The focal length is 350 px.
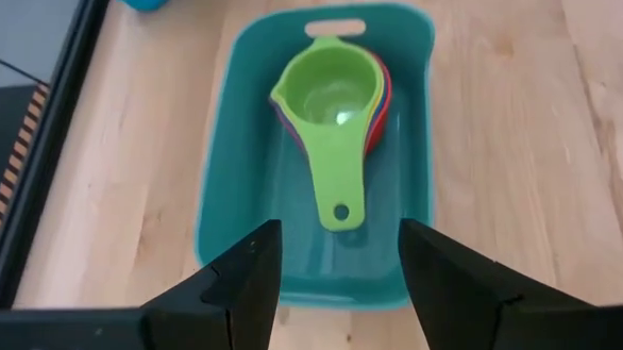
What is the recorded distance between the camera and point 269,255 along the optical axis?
81 mm

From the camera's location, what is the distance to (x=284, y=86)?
0.251 m

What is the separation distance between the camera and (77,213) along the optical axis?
0.331 m

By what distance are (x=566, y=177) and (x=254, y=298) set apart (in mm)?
271

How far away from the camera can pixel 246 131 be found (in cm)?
26.1

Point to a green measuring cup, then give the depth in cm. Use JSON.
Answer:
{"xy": [333, 107], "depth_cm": 26.7}

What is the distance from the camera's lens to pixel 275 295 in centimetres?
8.6

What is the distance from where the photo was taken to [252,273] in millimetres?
69

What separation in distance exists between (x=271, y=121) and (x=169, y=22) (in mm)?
201

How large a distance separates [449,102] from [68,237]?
36.7 cm

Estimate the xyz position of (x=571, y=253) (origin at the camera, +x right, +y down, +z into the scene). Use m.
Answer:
(0.180, 0.055, 0.233)

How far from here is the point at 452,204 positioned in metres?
0.261

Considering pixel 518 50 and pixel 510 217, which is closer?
pixel 510 217

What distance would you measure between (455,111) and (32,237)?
0.405 meters

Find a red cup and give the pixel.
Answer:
[376, 133]

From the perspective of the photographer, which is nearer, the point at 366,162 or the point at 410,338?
the point at 410,338

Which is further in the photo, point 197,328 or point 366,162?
point 366,162

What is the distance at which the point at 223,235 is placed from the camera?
227 mm

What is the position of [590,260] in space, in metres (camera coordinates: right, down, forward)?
(0.190, 0.058, 0.229)
